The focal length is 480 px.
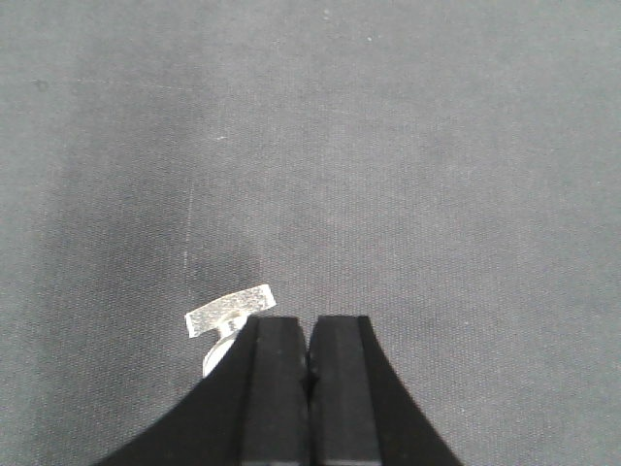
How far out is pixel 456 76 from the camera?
1.143 feet

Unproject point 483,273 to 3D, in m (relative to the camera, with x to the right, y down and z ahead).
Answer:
(0.122, 0.040, 0.312)

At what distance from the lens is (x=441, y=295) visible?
1.012 feet

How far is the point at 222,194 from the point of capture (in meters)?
0.326

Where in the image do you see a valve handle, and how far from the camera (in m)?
(228, 311), 0.263 m

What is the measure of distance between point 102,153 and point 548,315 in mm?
313

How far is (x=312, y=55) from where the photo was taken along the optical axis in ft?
1.161

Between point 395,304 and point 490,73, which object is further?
point 490,73

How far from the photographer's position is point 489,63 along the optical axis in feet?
1.151

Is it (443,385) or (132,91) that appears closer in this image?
(443,385)

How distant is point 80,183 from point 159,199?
2.18 inches

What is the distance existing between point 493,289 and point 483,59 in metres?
0.167

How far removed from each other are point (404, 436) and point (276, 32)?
0.333 metres

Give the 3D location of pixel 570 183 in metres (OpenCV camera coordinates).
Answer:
(0.187, -0.019, 0.327)

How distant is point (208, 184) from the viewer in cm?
32.8

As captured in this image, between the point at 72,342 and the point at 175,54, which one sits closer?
the point at 72,342

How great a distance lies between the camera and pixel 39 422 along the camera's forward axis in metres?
0.287

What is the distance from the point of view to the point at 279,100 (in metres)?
0.345
